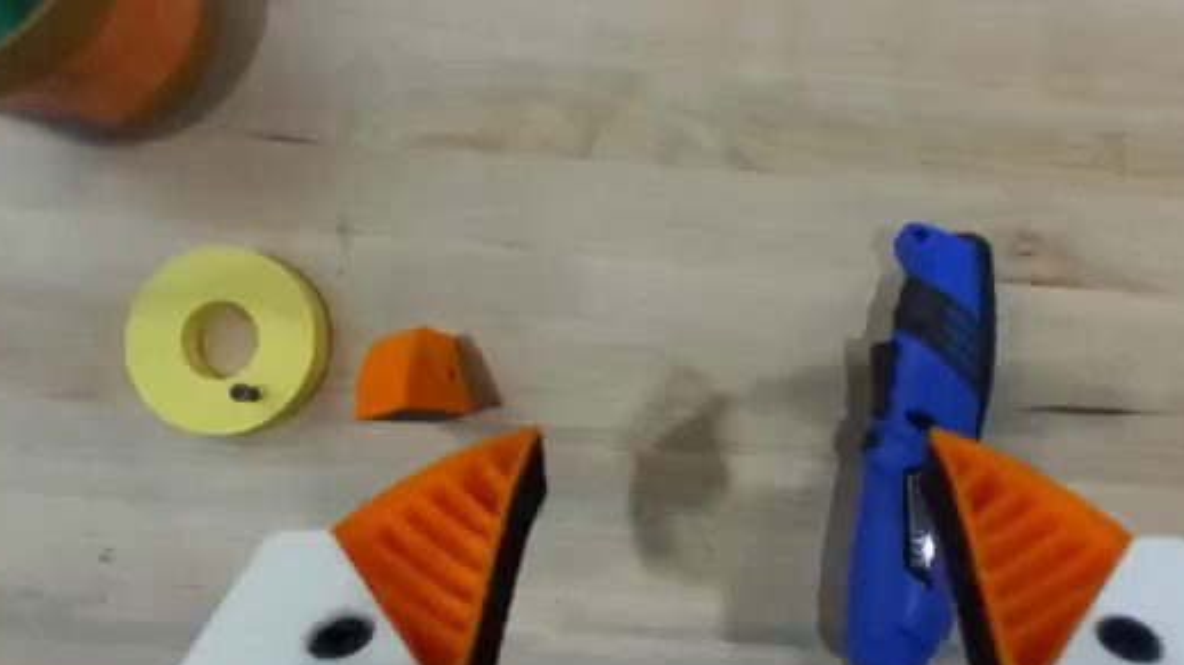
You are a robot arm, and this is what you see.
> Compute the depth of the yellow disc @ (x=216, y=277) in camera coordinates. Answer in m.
roughly 0.391 m
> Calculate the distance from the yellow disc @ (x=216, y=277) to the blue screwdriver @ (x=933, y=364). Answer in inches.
roughly 13.1 in
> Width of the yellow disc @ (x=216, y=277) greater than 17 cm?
no
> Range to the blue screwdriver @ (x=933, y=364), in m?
roughly 0.367 m
